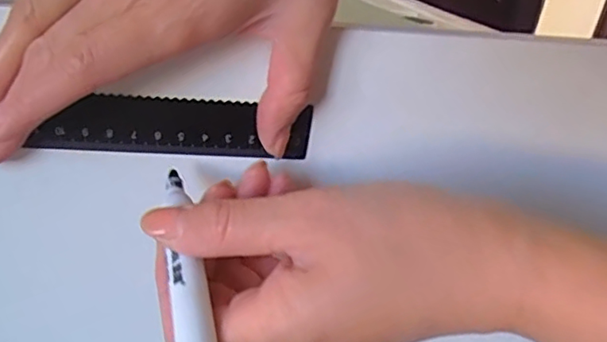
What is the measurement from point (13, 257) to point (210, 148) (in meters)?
0.12

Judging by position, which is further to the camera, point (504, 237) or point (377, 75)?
point (377, 75)

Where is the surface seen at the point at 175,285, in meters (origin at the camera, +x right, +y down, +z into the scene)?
(-0.043, 0.038, 0.189)

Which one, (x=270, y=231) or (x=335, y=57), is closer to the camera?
(x=270, y=231)

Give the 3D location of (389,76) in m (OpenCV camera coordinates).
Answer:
(0.034, -0.039, 0.253)

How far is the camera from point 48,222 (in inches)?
10.90

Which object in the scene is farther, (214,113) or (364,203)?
(214,113)

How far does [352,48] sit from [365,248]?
0.321ft

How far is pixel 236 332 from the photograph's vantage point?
0.589ft

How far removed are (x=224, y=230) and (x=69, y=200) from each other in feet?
0.43

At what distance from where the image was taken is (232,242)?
7.39 inches

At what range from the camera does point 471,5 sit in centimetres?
205.4

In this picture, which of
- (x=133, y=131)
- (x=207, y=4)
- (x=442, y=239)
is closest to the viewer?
(x=442, y=239)

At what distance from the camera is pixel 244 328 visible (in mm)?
178

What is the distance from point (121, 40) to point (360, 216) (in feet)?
0.32

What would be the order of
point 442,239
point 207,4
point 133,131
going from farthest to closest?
point 133,131, point 207,4, point 442,239

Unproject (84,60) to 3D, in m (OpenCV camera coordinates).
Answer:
(-0.074, -0.037, 0.190)

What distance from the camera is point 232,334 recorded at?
18.0 centimetres

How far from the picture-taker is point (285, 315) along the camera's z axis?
17.4cm

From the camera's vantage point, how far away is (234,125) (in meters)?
0.24

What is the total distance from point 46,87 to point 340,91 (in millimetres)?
118

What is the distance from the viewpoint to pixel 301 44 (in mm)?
221

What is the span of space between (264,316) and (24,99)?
111mm
